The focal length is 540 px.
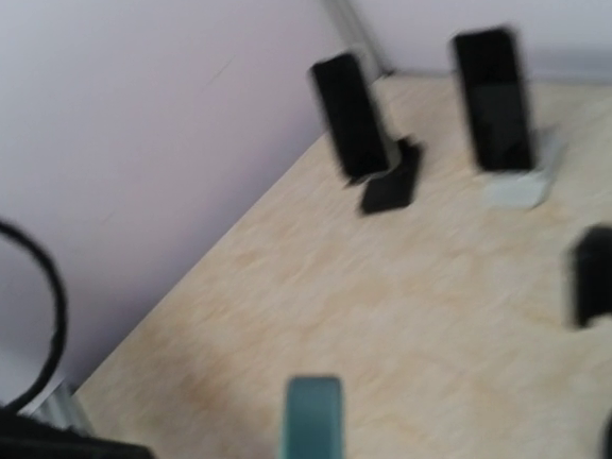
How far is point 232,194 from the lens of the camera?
0.862 meters

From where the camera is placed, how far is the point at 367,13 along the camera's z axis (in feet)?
2.880

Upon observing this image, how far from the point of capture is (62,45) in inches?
25.82

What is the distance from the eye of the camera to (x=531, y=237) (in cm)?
50.3

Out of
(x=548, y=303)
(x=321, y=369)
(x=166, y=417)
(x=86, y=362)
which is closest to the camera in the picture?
(x=548, y=303)

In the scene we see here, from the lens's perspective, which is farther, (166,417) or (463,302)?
(166,417)

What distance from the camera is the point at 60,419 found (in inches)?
27.40

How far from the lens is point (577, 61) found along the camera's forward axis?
64.0 centimetres

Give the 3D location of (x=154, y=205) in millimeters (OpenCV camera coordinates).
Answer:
(-225, -35, 789)

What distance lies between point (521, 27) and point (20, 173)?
0.692m

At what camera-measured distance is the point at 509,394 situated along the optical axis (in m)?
0.404

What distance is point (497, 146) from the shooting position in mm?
526

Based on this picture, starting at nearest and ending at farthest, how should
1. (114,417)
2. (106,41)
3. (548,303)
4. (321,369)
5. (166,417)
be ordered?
(548,303) → (321,369) → (166,417) → (114,417) → (106,41)

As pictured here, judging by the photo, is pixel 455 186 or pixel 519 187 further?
pixel 455 186

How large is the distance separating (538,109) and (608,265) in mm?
514

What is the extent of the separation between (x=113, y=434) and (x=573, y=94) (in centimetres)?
70.1

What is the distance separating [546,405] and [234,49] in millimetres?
659

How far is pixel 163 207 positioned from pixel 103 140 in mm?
136

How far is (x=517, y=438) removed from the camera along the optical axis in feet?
1.233

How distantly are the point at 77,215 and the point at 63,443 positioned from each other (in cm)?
56.8

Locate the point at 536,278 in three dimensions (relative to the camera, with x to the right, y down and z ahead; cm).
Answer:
(20.8, 4.5, 46.8)

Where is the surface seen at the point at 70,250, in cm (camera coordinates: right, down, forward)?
(-33.2, 3.0, 72.8)
